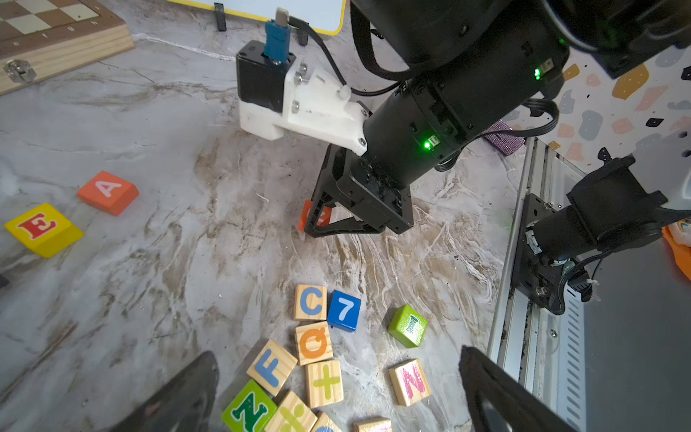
The point at x=490, y=269 has a depth from the camera of 35 centimetres.
From the look of it, the point at x=565, y=185 is 52 centimetres from the camera.
The camera is separated from the point at x=94, y=410 by 17 centimetres.
The point at x=398, y=28 and the point at x=117, y=347 differ in depth, and the closer of them is the point at x=398, y=28.
The vector from the point at x=398, y=28 to the point at x=52, y=95 has a length of 37 centimetres.
